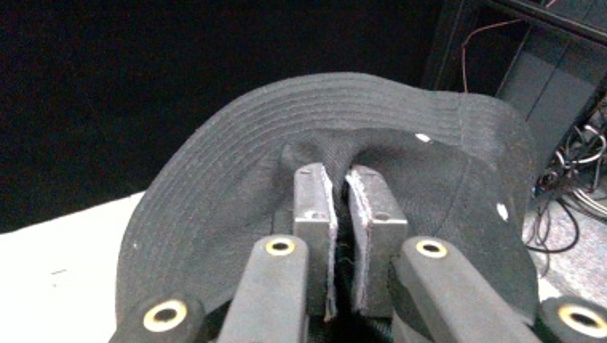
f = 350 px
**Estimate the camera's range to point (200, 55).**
37.1 inches.

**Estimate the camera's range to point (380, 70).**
49.8 inches.

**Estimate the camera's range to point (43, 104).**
33.1 inches.

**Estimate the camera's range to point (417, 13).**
46.2 inches.

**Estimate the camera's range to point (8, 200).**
37.4 inches.

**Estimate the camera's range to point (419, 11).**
46.0 inches.

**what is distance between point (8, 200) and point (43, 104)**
12.7 inches.

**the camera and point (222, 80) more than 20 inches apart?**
Yes.

